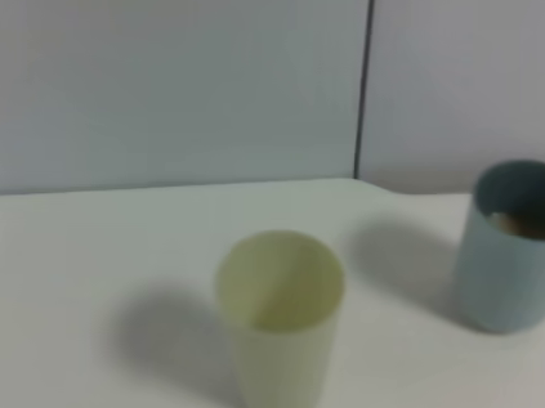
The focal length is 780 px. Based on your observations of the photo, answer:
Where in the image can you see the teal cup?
[523,243]

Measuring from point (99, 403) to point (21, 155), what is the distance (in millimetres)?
223

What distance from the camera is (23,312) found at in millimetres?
544

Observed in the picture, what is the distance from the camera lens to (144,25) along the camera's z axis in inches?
21.02

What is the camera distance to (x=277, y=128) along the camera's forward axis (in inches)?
24.02

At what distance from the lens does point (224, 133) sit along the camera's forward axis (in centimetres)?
61.0

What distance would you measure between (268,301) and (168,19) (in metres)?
0.21

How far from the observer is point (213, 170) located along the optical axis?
0.64 m

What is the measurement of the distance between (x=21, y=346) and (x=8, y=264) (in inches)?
3.20

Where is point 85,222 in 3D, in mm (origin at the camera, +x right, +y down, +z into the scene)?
(-148, 14, 615)

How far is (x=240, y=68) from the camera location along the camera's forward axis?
567mm

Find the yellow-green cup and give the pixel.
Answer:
(281, 323)

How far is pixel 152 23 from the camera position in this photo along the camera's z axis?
1.751 ft

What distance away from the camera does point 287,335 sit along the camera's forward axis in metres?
0.40

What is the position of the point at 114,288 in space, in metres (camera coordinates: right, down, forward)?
(-0.114, 0.061, 0.562)
